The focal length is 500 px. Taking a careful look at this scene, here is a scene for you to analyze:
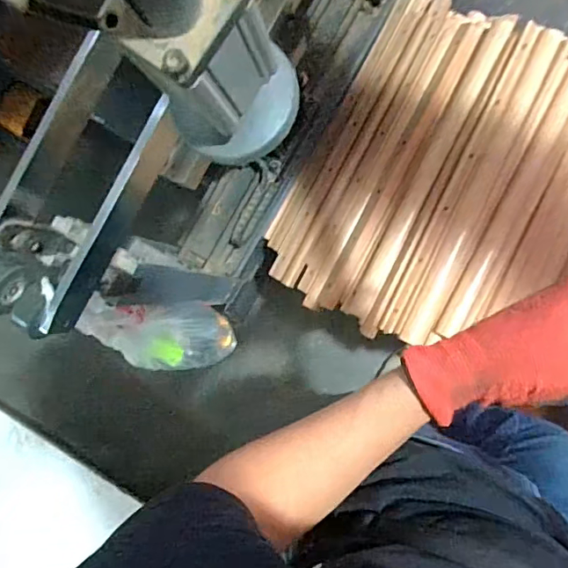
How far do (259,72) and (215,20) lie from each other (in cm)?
7.2

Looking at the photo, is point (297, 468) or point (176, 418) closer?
point (297, 468)

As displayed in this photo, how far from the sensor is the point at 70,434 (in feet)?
4.273

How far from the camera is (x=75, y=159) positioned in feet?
1.897

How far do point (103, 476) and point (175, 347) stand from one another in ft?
2.667

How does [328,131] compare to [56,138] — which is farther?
[328,131]

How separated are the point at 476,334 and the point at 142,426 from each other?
1210 millimetres

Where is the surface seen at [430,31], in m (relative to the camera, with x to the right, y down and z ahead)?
(0.265, -0.457, 0.905)

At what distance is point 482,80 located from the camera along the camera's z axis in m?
0.828

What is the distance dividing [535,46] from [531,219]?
27.8 cm

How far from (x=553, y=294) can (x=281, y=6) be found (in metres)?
0.473

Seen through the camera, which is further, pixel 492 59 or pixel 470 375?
pixel 492 59

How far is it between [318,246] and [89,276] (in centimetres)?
51.1

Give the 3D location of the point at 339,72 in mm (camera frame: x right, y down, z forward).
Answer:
(102, -388, 918)

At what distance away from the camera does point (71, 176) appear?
1.895ft

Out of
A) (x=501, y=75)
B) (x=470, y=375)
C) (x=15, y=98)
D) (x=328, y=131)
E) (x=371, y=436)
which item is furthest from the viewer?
(x=15, y=98)

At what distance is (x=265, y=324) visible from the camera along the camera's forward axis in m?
1.331

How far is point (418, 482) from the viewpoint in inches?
17.25

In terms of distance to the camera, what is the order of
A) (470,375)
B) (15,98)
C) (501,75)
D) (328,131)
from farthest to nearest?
1. (15,98)
2. (328,131)
3. (501,75)
4. (470,375)

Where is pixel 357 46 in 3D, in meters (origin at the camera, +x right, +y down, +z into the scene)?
(0.135, -0.437, 0.919)

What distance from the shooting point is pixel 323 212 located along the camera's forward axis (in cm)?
93.7

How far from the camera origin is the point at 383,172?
0.900m

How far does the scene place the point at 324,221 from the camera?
936 millimetres
